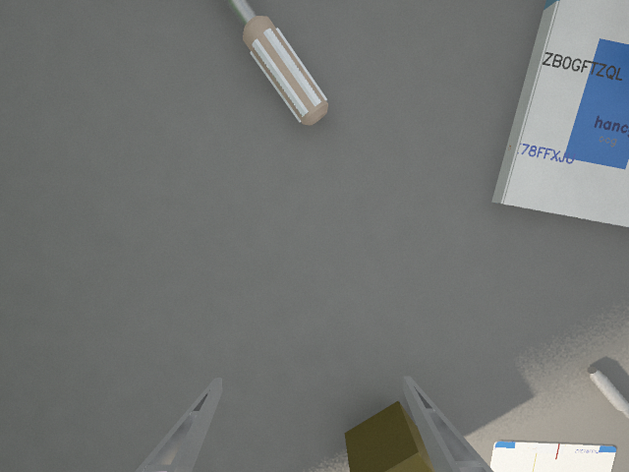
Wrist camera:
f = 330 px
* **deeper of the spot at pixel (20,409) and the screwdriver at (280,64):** The spot at pixel (20,409)
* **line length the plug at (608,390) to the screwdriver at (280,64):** 11.2 inches
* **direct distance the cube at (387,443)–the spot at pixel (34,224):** 9.8 inches
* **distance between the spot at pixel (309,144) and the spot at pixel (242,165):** 1.6 inches
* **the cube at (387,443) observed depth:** 7.7 inches
